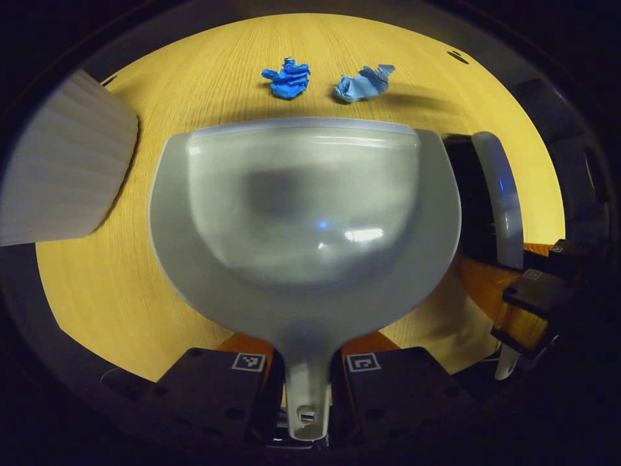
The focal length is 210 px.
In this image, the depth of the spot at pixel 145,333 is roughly 14.6 cm.
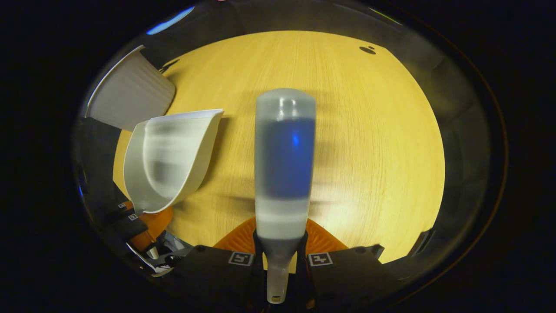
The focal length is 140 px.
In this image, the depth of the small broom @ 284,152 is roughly 7.4 cm.
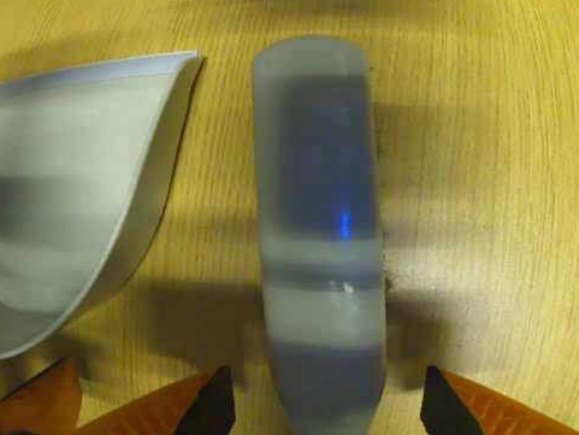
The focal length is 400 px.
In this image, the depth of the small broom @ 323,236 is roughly 11.6 cm.
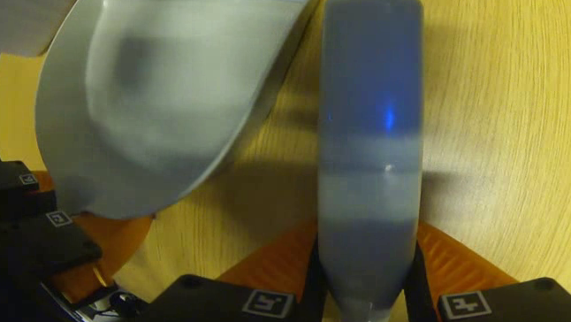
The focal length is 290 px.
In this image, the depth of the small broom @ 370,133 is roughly 8.5 cm.
